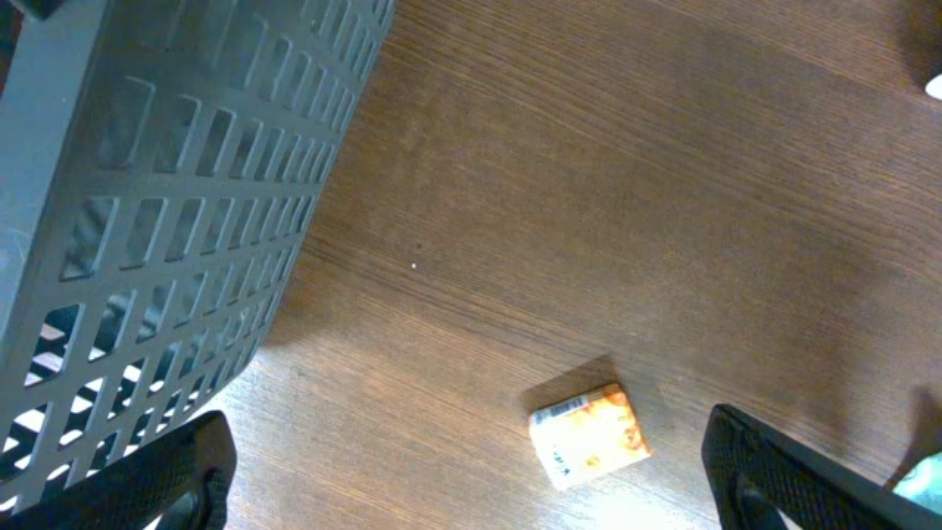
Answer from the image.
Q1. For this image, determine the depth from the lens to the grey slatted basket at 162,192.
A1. 16.3 centimetres

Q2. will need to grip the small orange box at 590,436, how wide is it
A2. 8.0 centimetres

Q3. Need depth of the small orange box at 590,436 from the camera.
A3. 35.0 centimetres

